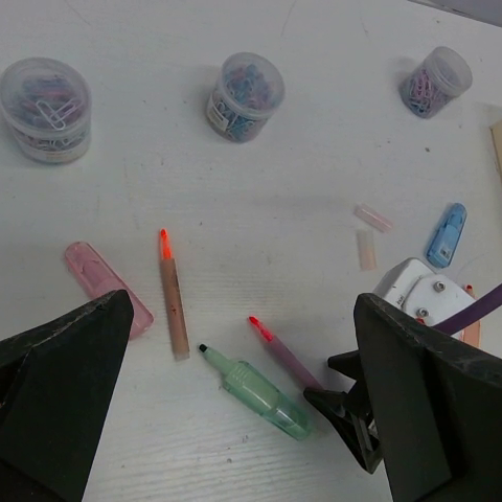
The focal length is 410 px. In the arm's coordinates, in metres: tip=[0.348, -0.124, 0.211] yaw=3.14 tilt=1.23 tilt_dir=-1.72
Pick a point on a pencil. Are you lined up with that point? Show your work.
Pencil: pixel (169, 271)
Where the gripper would land if lowered straight down: (156, 347)
Gap right in the picture ≈ 0.005 m
Gap up in the picture ≈ 0.059 m
Picture right, in the arm's axes = (cos(yaw), sin(yaw)) = (cos(3.14), sin(3.14)) = (-1.000, 0.002)
Picture up, in the arm's axes = (-sin(yaw), cos(yaw)) = (-0.002, -1.000)
Move = gap right · picture right + gap up · picture up = 0.005 · (-1.000, 0.002) + 0.059 · (-0.002, -1.000) = (-0.005, -0.059) m
Goal = tip + move = (0.348, -0.124) + (-0.005, -0.059) = (0.343, -0.183) m
Distance to move = √((-0.005)² + (-0.059)²) = 0.059 m
Lined up (within 0.02 m)? 0.059 ≥ 0.02, so no
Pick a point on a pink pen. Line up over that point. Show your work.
Pink pen: pixel (274, 344)
Where the gripper would land if lowered straight down: (156, 347)
Gap right in the picture ≈ 0.097 m
Gap up in the picture ≈ 0.005 m
Picture right, in the arm's axes = (cos(yaw), sin(yaw)) = (cos(3.14), sin(3.14)) = (-1.000, 0.002)
Picture up, in the arm's axes = (-sin(yaw), cos(yaw)) = (-0.002, -1.000)
Move = gap right · picture right + gap up · picture up = 0.097 · (-1.000, 0.002) + 0.005 · (-0.002, -1.000) = (-0.097, -0.005) m
Goal = tip + move = (0.348, -0.124) + (-0.097, -0.005) = (0.251, -0.129) m
Distance to move = √((-0.097)² + (-0.005)²) = 0.097 m
Lined up before the move (within 0.02 m)? 0.097 ≥ 0.02, so no
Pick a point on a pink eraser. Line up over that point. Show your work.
Pink eraser: pixel (88, 267)
Where the gripper would land if lowered straight down: (156, 347)
Gap right in the picture ≈ -0.056 m
Gap up in the picture ≈ 0.056 m
Picture right, in the arm's axes = (cos(yaw), sin(yaw)) = (cos(3.14), sin(3.14)) = (-1.000, 0.002)
Picture up, in the arm's axes = (-sin(yaw), cos(yaw)) = (-0.002, -1.000)
Move = gap right · picture right + gap up · picture up = -0.056 · (-1.000, 0.002) + 0.056 · (-0.002, -1.000) = (0.056, -0.056) m
Goal = tip + move = (0.348, -0.124) + (0.056, -0.056) = (0.404, -0.180) m
Distance to move = √(0.056² + (-0.056)²) = 0.079 m
Lined up before the move (within 0.02 m)? 0.079 ≥ 0.02, so no
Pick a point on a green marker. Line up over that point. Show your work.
Green marker: pixel (244, 381)
Where the gripper would land if lowered straight down: (156, 347)
Gap right in the picture ≈ 0.068 m
Gap up in the picture ≈ -0.025 m
Picture right, in the arm's axes = (cos(yaw), sin(yaw)) = (cos(3.14), sin(3.14)) = (-1.000, 0.002)
Picture up, in the arm's axes = (-sin(yaw), cos(yaw)) = (-0.002, -1.000)
Move = gap right · picture right + gap up · picture up = 0.068 · (-1.000, 0.002) + (-0.025) · (-0.002, -1.000) = (-0.068, 0.025) m
Goal = tip + move = (0.348, -0.124) + (-0.068, 0.025) = (0.280, -0.099) m
Distance to move = √((-0.068)² + 0.025²) = 0.072 m
Lined up before the move (within 0.02 m)? 0.072 ≥ 0.02, so no
